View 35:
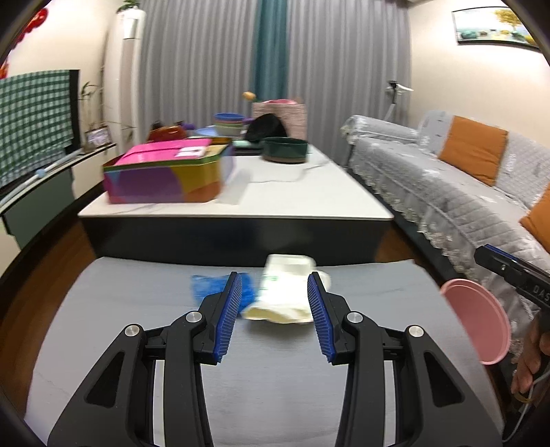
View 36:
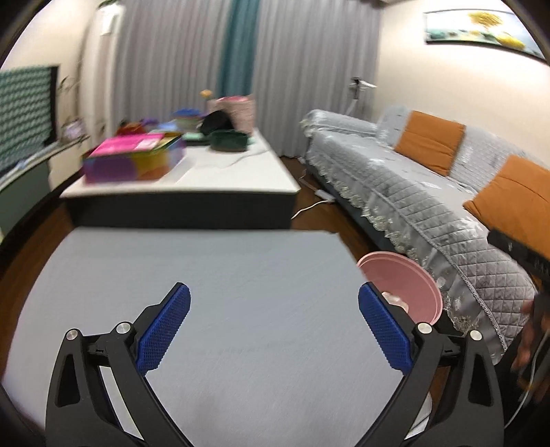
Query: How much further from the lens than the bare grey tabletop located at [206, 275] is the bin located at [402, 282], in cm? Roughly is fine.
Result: 17
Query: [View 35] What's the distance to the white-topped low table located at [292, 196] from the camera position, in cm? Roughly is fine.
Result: 37
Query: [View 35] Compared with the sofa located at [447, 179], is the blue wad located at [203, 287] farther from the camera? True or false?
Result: false
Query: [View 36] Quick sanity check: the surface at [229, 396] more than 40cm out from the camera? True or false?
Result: false
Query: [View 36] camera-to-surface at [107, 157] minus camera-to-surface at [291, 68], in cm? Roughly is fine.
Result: -141
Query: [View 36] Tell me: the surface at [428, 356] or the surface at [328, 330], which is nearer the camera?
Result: surface at [428, 356]
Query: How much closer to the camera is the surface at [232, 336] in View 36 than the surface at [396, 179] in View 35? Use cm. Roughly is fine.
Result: 75
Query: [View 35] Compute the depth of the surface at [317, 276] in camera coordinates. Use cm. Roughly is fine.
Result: 11
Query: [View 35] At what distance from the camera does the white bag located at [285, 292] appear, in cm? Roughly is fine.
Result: 29
